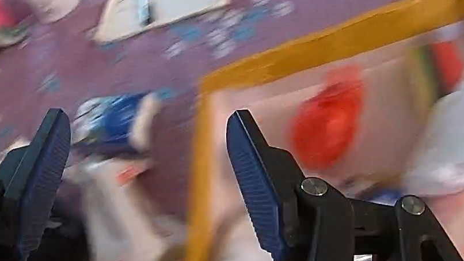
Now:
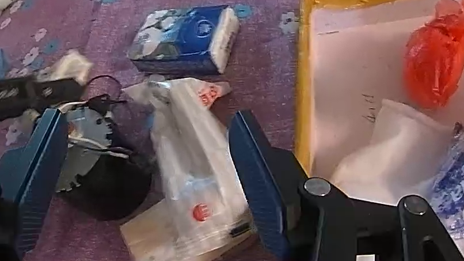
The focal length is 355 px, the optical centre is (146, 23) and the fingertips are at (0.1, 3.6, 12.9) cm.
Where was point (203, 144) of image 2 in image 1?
[122, 213]
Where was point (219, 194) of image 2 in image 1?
[134, 252]
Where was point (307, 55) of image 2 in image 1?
[207, 133]
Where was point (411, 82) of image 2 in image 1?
[299, 149]
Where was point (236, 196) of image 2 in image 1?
[148, 253]
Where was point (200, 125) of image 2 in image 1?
[119, 198]
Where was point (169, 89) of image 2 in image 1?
[96, 169]
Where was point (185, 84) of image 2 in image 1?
[108, 166]
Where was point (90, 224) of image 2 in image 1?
out of view
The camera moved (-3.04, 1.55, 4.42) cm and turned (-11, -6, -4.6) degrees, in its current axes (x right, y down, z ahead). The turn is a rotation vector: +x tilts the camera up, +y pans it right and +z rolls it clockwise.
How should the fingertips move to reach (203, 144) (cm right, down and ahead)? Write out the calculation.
Same point in image 1: (122, 213)
Lens distortion: too large to triangulate
Estimated depth ≈ 16.4 cm
Right of the camera ≈ 2.8 cm
Down from the camera ≈ 5.8 cm
Offset = (right, down, depth) - fingertips = (2.8, 5.8, 16.4) - (0.1, 3.6, 12.9) = (2.7, 2.2, 3.5) cm
Between the fingers? no
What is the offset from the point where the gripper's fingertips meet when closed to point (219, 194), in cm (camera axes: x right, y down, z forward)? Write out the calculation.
Same point in image 1: (134, 252)
Lens distortion: too large to triangulate
Estimated depth ≈ 14.5 cm
Right of the camera ≈ 3.3 cm
Down from the camera ≈ 7.7 cm
Offset = (right, down, depth) - fingertips = (3.3, 7.7, 14.5) - (0.1, 3.6, 12.9) = (3.2, 4.1, 1.6) cm
Between the fingers? no
